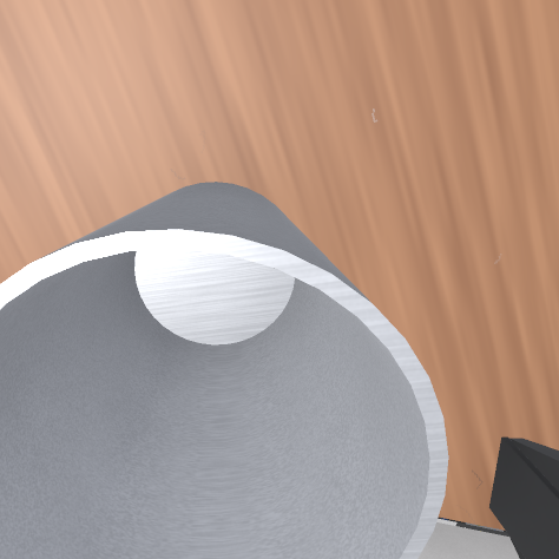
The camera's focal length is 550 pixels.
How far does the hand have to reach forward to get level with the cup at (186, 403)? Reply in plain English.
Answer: Approximately 72 mm.
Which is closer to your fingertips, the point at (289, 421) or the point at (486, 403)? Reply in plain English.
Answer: The point at (289, 421) is closer.
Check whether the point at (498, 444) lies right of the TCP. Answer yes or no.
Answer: Yes.
